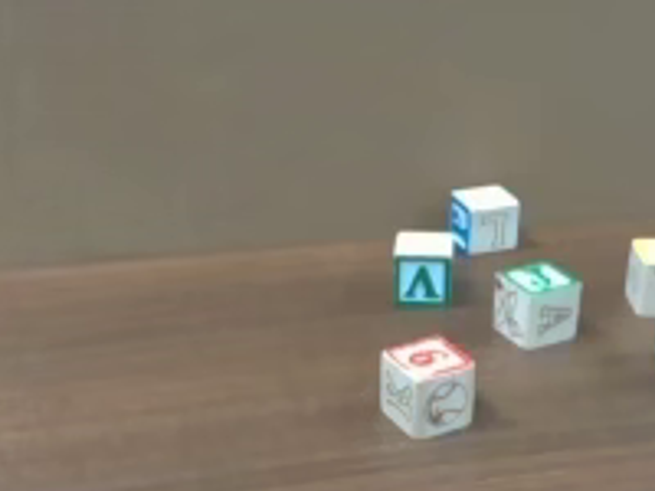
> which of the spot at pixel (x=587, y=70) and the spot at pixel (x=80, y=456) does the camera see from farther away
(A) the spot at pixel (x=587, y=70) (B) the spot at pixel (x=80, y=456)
(A)
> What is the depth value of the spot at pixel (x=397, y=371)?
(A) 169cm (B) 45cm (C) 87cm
(B)
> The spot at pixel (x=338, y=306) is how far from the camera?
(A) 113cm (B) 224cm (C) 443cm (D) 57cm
(D)
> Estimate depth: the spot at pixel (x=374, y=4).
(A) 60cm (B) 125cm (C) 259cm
(A)
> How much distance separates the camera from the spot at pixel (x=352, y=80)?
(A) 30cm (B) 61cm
(B)
